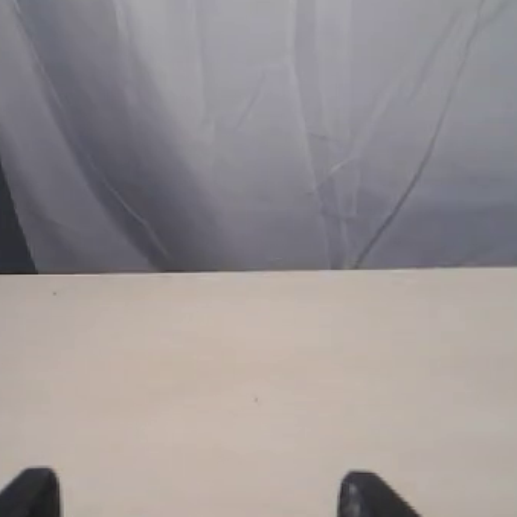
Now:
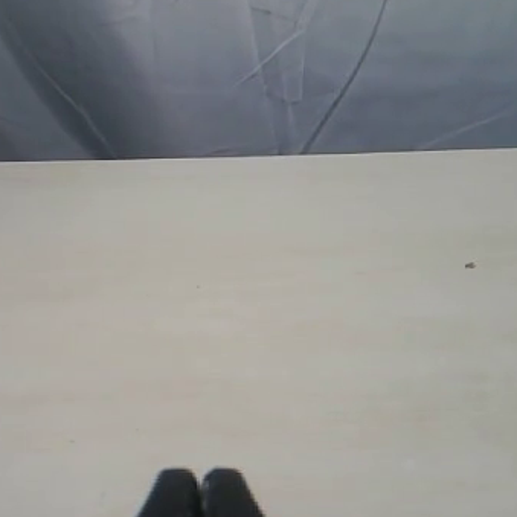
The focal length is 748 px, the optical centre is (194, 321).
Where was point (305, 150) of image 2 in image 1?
[359, 262]
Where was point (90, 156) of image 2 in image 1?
[154, 267]
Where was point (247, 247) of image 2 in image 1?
[307, 365]
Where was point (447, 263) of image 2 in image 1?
[509, 387]
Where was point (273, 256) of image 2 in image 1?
[333, 375]
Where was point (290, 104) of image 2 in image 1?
[345, 220]
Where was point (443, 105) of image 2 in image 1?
[496, 223]
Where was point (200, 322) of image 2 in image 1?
[262, 442]
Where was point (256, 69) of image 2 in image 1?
[313, 188]
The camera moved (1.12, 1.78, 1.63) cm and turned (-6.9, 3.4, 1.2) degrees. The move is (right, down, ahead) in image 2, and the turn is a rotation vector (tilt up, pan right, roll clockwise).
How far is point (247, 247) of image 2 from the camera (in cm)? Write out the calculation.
Same point in image 1: (307, 365)
Lens distortion: small
Without the rotation = (307, 365) rotated by (6.9, -3.4, -1.2) degrees = (262, 273)
Disparity in y = 273 - 247 = 26 px
Pixels from centre = 273 - 321 = -48 px
Depth = (focal length * move down - pixels from centre * move ahead) / disparity = (748 * 1.78 - (-48) * 1.63) / 26 = (1331.44 - (-78.24)) / 26 = 1409.68 / 26 = 54.2 cm
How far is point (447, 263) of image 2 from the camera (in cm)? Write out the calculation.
Same point in image 1: (509, 387)
Lens distortion: small
Without the rotation = (509, 387) rotated by (6.9, -3.4, -1.2) degrees = (457, 290)
Disparity in y = 290 - 263 = 27 px
Pixels from centre = 290 - 321 = -31 px
Depth = (focal length * move down - pixels from centre * move ahead) / disparity = (748 * 1.78 - (-31) * 1.63) / 27 = (1331.44 - (-50.53)) / 27 = 1381.97 / 27 = 51.2 cm
